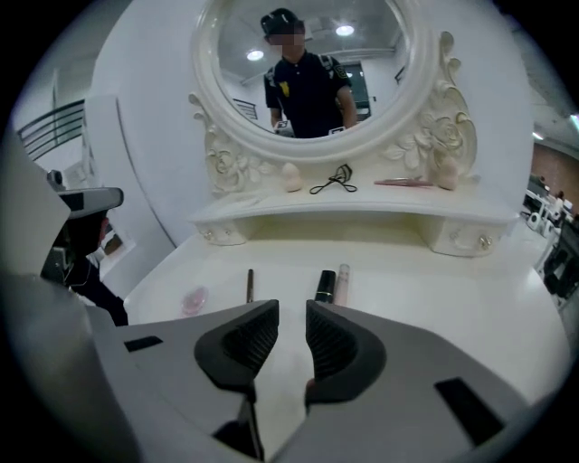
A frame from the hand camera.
range to the egg-shaped sponge at (291, 176): 10.5 inches
the pale tube at (343, 281) depth estimate: 6.7 inches
distance camera to the point at (238, 267): 10.2 inches
the point at (394, 187) camera distance: 7.9 inches
distance from camera to the point at (344, 277): 6.9 inches
more remote of the point at (181, 252) and the point at (385, 140): the point at (181, 252)
distance camera to the point at (365, 325): 2.5 inches
